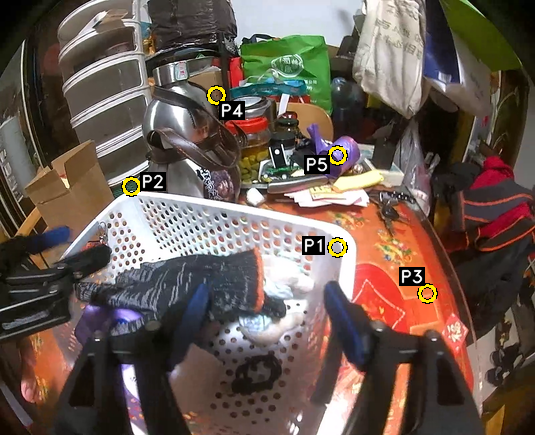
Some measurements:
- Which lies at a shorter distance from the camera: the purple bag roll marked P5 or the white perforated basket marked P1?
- That's the white perforated basket.
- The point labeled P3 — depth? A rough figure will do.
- About 234 mm.
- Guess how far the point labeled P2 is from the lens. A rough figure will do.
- About 438 mm.
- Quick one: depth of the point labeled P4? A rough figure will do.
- I'd estimate 675 mm.
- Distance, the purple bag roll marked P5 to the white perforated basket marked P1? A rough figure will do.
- I'd say 286 mm.
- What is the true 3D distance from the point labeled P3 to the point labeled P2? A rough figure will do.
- 661 mm
